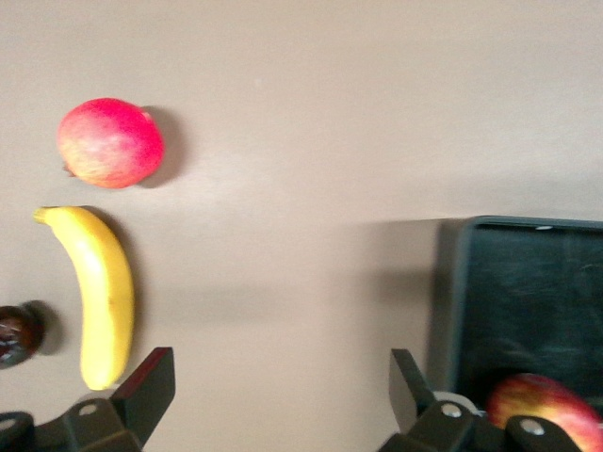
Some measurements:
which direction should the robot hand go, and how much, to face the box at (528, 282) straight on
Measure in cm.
right by 20, then up by 0
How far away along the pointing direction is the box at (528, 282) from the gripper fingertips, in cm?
15
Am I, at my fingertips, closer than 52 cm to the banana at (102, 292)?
Yep
